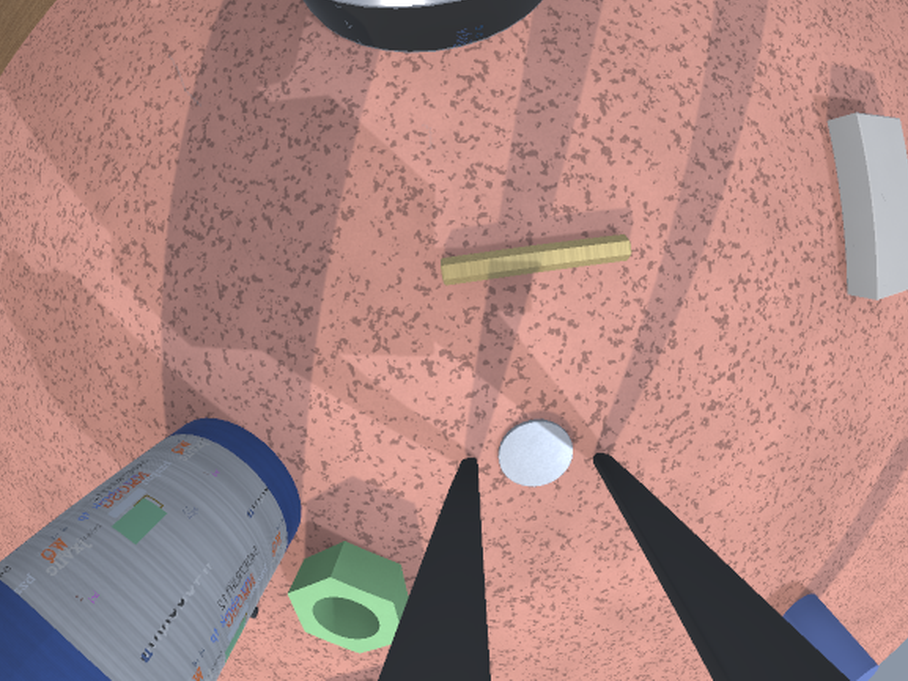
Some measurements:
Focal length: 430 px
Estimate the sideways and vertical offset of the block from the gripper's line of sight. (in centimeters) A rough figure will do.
right by 12, then up by 9

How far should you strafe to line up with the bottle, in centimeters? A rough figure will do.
left by 9

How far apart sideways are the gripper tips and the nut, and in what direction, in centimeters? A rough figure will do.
left by 6

